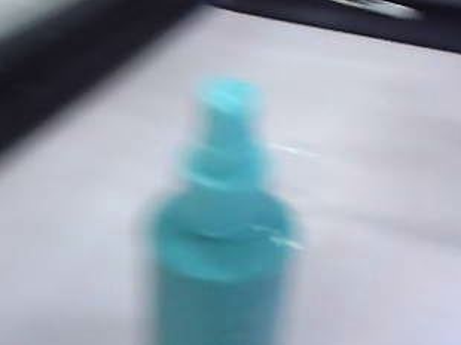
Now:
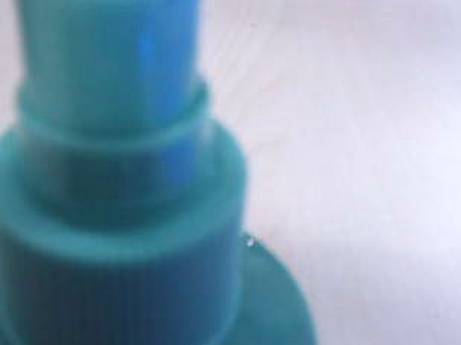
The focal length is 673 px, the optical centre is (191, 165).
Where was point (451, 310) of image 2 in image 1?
out of view
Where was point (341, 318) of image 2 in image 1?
out of view
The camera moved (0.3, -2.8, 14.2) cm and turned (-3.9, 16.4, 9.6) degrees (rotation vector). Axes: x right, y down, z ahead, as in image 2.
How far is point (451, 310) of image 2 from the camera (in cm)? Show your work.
In image 1: out of view, so can't triangulate
Depth ~ 17.5 cm
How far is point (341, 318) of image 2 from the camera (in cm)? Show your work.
In image 1: out of view, so can't triangulate
Depth ~ 17.1 cm
